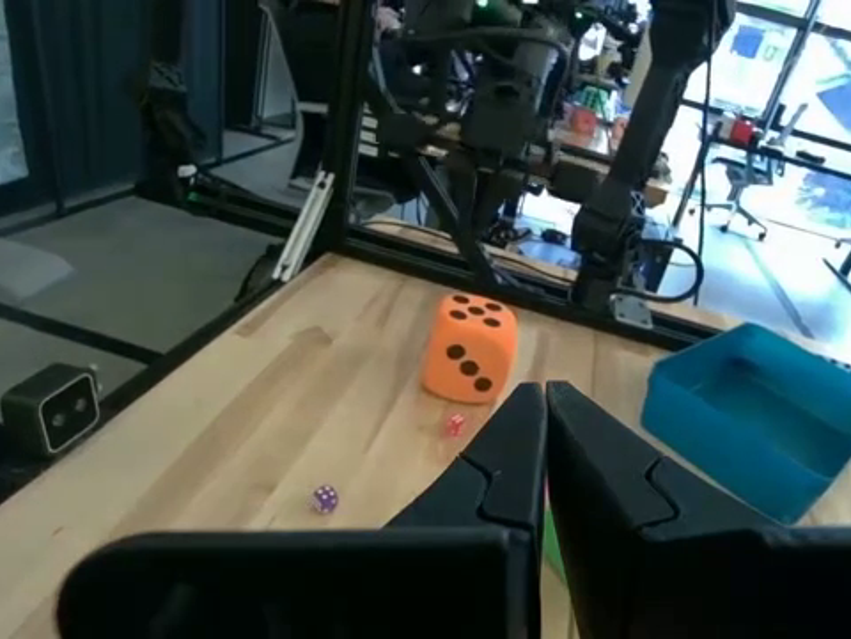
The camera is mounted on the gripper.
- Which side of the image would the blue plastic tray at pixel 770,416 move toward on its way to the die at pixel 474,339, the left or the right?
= left
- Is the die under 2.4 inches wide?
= No
